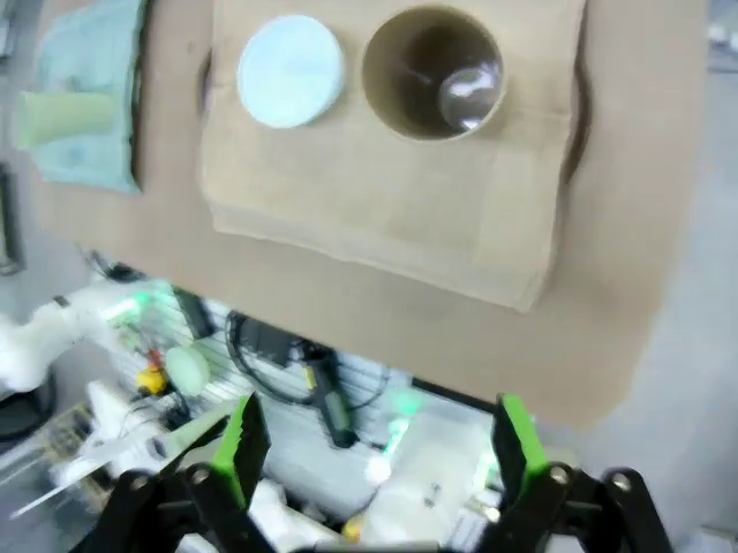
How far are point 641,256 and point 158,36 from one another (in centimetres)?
65.6

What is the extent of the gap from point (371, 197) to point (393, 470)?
1.184ft

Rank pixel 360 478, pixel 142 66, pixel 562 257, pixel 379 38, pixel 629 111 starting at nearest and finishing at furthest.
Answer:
pixel 379 38 < pixel 629 111 < pixel 562 257 < pixel 142 66 < pixel 360 478

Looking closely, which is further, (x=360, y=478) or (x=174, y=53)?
(x=360, y=478)

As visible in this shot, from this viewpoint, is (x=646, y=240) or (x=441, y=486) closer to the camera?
(x=646, y=240)

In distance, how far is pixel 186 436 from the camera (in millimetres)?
718

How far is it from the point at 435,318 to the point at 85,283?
8.857 feet

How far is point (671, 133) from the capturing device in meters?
0.291

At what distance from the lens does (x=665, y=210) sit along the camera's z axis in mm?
314

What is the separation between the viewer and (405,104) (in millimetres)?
291

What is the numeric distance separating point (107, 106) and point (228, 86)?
0.888 feet

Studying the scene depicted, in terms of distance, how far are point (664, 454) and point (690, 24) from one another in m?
1.275

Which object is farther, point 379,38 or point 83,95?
point 83,95

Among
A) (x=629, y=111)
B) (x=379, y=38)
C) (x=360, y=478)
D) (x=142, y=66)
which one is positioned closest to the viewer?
(x=379, y=38)

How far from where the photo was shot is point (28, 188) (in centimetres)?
236.8

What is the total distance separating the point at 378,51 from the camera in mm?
230

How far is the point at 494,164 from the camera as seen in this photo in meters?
0.360

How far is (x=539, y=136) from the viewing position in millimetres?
333

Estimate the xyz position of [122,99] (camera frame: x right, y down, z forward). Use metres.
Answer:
(-0.374, -0.278, 0.500)

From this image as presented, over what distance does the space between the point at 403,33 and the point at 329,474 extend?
805mm

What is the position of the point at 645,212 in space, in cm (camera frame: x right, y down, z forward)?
(24.7, -6.8, 32.4)

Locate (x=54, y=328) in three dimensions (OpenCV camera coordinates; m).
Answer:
(-0.662, 0.088, 0.686)

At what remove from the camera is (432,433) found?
0.591m
